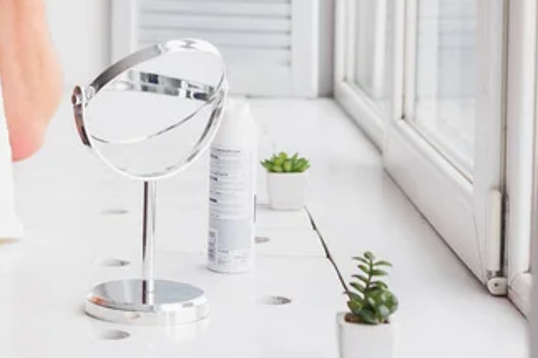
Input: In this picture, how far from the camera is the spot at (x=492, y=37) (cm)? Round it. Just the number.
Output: 235
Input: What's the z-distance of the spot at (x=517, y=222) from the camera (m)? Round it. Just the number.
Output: 2.32
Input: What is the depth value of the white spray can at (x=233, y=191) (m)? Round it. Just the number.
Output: 2.36
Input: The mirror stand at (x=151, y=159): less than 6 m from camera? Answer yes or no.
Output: yes
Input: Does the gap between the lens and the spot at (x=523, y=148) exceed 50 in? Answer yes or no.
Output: yes
